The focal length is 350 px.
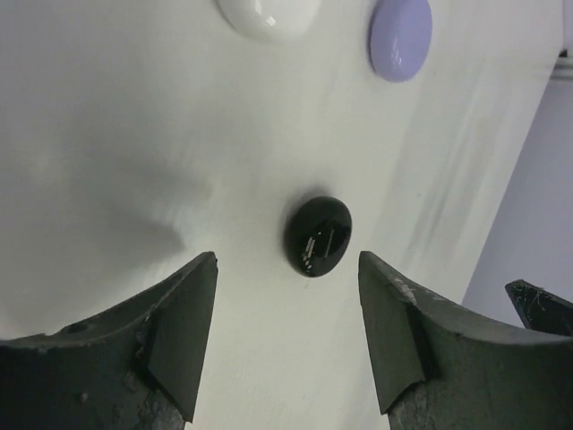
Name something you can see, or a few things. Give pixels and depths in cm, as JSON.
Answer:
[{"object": "lilac puck", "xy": [400, 38], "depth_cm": 18.9}, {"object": "glossy black round charging case", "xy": [318, 236], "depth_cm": 19.4}, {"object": "white rounded puck", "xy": [268, 16], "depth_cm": 12.7}]

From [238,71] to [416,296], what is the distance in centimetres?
10.8

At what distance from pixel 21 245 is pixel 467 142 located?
397mm

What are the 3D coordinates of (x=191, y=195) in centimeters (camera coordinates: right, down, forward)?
(-4.2, -0.8, 14.4)

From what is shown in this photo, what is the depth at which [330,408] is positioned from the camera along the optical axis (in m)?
0.33

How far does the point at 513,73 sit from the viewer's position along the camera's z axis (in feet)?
1.40

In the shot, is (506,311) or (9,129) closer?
(9,129)

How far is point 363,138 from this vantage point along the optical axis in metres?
0.23

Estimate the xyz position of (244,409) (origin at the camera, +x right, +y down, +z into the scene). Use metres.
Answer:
(-0.031, 0.127, 0.224)

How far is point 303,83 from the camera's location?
0.561 feet

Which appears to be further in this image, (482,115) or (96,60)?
(482,115)

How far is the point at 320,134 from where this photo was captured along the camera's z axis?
0.19 m

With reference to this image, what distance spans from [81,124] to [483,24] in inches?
13.53

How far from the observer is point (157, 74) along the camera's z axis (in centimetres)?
11.9

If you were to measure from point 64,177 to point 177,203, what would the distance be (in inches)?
1.65

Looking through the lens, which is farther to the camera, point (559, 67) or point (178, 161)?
point (559, 67)

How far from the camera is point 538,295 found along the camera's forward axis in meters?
0.25

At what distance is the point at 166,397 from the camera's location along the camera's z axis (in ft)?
0.28
